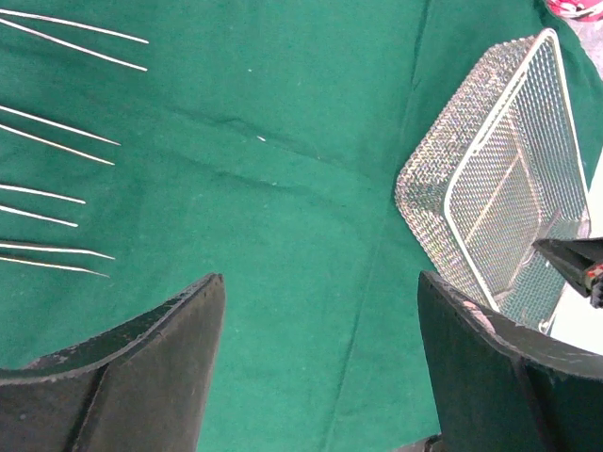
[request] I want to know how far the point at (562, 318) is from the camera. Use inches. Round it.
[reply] Approx. 30 in.
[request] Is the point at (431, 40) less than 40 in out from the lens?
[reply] Yep.
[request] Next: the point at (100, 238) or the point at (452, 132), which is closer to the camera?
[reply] The point at (100, 238).
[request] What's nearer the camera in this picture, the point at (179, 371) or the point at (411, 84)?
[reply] The point at (179, 371).
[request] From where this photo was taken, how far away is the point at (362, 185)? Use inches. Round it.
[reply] Approx. 14 in.
